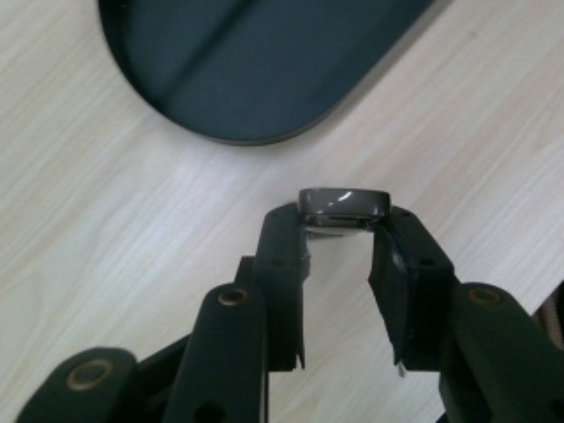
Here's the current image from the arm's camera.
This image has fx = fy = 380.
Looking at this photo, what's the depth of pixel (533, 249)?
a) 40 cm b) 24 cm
b
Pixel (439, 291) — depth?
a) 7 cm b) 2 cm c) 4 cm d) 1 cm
a
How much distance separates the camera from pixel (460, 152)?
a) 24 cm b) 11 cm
a
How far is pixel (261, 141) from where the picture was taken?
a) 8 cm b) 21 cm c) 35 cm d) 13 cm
b
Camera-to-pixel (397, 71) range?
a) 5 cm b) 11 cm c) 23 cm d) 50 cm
c
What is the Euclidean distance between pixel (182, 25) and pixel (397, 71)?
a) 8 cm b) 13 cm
b
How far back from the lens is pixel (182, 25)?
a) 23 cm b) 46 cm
a
